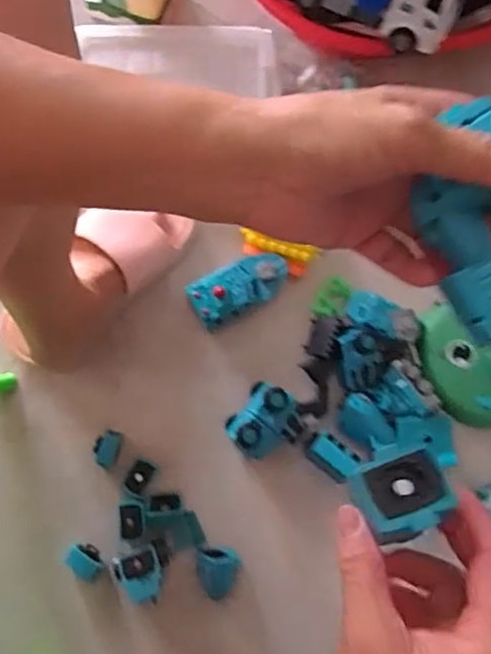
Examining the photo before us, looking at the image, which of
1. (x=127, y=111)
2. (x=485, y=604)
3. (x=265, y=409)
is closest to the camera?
(x=127, y=111)

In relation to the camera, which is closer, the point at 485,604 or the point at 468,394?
the point at 485,604

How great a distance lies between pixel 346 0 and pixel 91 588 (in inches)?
25.45

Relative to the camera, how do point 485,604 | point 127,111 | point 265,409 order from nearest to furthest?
1. point 127,111
2. point 485,604
3. point 265,409

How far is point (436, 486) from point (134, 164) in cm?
18.7

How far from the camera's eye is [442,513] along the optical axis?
0.261 m

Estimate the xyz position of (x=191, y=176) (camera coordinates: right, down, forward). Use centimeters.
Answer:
(-2.2, -6.0, 23.5)

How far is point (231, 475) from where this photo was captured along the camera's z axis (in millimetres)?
696

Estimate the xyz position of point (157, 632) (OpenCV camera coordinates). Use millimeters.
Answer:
(-91, 310, 630)

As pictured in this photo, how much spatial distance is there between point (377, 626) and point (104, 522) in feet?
1.447

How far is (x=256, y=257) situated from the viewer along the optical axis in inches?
25.78

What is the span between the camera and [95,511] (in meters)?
0.629

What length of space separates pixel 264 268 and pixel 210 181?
16.25 inches

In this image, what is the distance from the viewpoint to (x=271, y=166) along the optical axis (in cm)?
23.2

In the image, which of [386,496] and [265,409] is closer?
[386,496]

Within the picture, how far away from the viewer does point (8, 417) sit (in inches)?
25.03

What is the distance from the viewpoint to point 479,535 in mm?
269

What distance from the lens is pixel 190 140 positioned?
0.756 ft

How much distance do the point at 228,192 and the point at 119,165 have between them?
4.5 centimetres

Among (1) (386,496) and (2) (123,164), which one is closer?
(2) (123,164)

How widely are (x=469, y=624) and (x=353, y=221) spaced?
172mm

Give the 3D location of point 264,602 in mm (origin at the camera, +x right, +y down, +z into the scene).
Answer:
(18, 280, 635)

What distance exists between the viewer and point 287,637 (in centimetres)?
62.1
